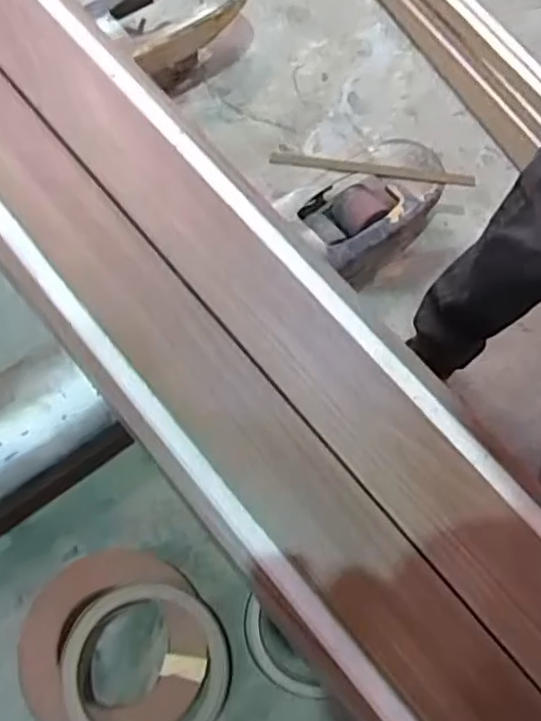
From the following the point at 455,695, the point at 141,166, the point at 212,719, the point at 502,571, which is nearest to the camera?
the point at 455,695

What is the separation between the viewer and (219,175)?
0.69 m

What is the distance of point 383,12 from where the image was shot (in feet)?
4.36

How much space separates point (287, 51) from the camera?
1.28 meters

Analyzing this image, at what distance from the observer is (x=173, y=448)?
546 mm

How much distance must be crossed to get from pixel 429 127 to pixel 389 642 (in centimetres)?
99.7

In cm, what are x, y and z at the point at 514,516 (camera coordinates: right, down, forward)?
(21.4, 13.8, 54.5)

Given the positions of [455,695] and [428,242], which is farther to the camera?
[428,242]

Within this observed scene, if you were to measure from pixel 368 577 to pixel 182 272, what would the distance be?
1.094 feet

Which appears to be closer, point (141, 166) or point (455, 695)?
point (455, 695)

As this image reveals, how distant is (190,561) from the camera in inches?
32.69

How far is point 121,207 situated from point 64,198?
61 mm

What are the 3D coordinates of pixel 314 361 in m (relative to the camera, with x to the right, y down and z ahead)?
(0.042, 0.001, 0.598)

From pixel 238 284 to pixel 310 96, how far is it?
769 millimetres

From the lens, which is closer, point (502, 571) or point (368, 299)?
point (502, 571)

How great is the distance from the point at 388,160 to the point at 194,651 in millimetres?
797

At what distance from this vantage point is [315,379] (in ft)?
1.94

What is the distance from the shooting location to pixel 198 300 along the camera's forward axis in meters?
0.61

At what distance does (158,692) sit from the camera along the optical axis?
742 mm

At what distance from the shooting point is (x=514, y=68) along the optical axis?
126.7 centimetres

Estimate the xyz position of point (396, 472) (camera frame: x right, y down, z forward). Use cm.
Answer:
(11.3, 10.1, 55.4)

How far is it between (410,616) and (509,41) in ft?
4.04

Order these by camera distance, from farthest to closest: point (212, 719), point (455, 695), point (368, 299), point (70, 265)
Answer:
1. point (368, 299)
2. point (212, 719)
3. point (70, 265)
4. point (455, 695)
